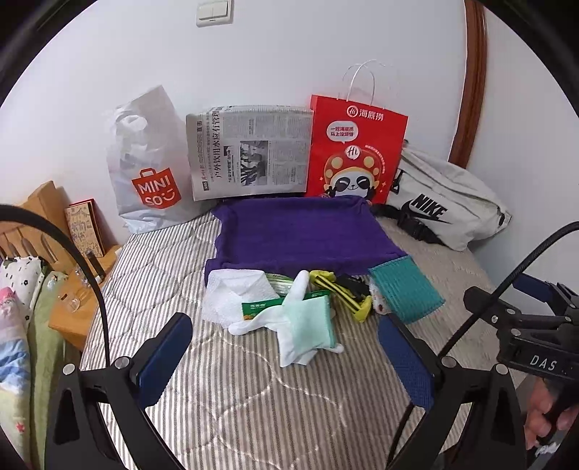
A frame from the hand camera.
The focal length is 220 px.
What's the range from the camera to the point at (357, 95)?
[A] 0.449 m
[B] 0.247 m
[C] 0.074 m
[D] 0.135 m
A

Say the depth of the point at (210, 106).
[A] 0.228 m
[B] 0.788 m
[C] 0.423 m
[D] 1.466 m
C

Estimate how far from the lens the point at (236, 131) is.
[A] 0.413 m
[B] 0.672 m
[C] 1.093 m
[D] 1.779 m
A

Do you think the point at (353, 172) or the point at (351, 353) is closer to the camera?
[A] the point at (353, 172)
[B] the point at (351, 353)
B

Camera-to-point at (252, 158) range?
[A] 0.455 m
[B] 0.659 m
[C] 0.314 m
A

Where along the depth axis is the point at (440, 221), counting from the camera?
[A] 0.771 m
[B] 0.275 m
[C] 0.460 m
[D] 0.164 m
C

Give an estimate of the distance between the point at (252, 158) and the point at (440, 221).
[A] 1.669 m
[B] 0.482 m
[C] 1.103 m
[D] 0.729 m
B

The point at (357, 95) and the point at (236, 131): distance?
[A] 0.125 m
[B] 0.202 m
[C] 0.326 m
C

